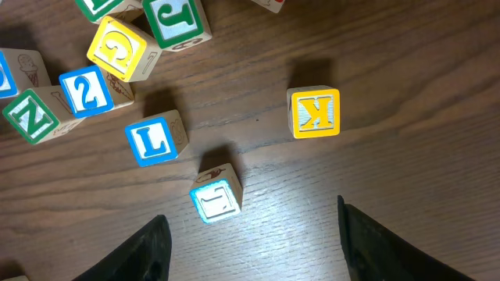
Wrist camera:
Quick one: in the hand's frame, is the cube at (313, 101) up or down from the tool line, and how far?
27 mm up

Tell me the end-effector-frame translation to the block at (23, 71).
153 mm left, 42 mm up, 102 mm forward

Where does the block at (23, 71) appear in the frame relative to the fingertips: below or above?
above

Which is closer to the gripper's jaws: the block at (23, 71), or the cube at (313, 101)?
the cube

